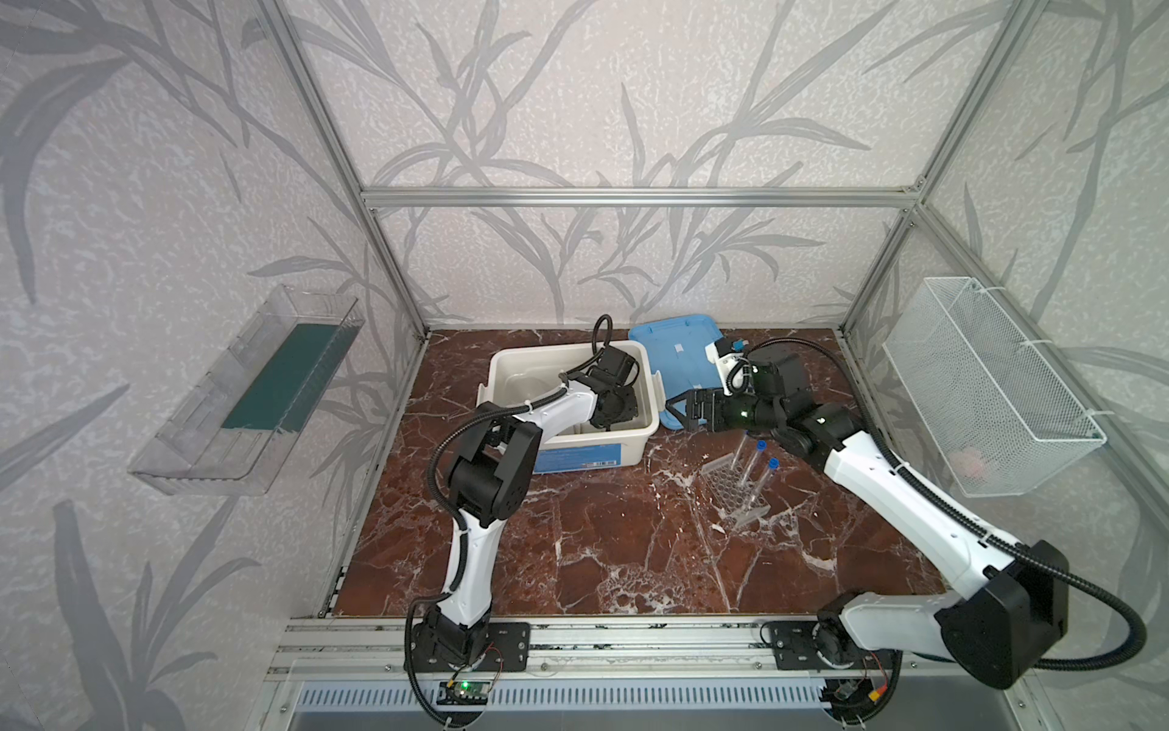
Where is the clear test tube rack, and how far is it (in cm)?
(733, 494), 90.9 cm
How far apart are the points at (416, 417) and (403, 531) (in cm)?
27.1
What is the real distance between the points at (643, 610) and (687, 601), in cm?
8.1
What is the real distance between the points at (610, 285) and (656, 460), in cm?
47.2
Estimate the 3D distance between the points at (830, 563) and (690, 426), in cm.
43.3
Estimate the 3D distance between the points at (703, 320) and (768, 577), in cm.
66.9
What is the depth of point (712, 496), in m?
0.926
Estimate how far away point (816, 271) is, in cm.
115.2
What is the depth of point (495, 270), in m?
1.141
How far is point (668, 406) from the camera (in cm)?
75.1
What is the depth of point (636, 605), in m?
0.799
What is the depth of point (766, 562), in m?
0.848
